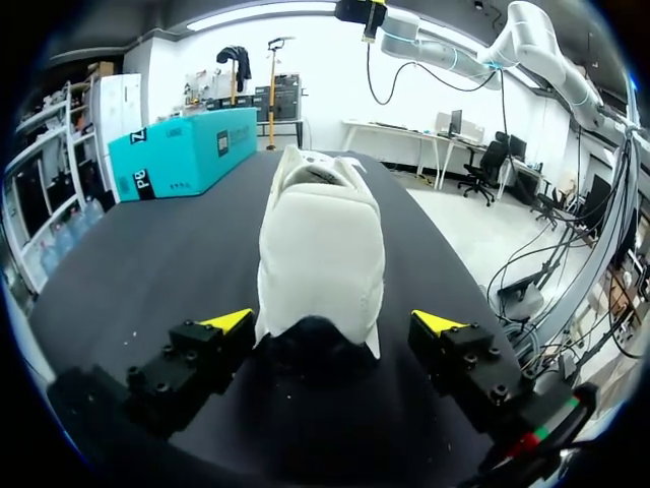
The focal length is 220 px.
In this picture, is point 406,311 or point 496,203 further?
point 496,203

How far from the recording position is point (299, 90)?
7.260 feet

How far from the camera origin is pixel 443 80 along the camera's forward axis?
2272 mm

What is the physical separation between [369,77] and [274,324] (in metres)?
3.181

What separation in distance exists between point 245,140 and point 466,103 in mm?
3640

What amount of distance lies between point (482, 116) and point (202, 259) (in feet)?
13.563

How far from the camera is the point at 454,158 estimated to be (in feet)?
9.391

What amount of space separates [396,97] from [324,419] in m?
3.375

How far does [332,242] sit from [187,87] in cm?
392.3

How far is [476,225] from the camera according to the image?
6.287 ft

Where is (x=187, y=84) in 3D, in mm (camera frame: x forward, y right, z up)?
(2151, -2270, 2449)

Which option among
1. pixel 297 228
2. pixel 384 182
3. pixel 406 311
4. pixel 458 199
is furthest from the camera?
pixel 458 199

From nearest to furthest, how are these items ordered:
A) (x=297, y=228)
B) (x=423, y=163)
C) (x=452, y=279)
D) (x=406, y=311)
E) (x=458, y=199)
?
(x=297, y=228)
(x=406, y=311)
(x=452, y=279)
(x=458, y=199)
(x=423, y=163)

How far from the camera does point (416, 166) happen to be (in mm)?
3143

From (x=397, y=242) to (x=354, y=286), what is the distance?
0.643ft

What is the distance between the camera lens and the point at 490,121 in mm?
2508

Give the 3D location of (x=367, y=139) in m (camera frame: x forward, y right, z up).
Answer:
(2.919, 0.553, 1.473)

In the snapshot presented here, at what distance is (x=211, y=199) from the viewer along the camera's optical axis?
338 mm

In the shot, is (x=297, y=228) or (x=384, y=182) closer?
(x=297, y=228)

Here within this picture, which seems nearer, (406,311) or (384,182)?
(406,311)

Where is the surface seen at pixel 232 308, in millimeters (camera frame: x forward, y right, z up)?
(164, -84, -60)

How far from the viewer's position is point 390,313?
0.172m

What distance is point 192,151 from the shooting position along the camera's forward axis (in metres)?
0.301
